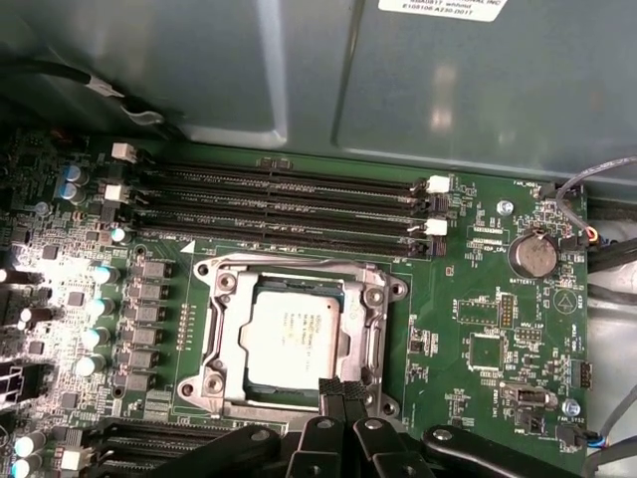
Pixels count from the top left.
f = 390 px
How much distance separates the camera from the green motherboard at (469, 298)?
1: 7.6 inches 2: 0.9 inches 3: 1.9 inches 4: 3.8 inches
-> 1
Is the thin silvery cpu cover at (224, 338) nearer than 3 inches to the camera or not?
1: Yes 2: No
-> 2
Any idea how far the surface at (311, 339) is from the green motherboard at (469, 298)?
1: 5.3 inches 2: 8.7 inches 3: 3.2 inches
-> 3
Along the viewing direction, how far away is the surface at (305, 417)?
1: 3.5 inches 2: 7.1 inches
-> 2
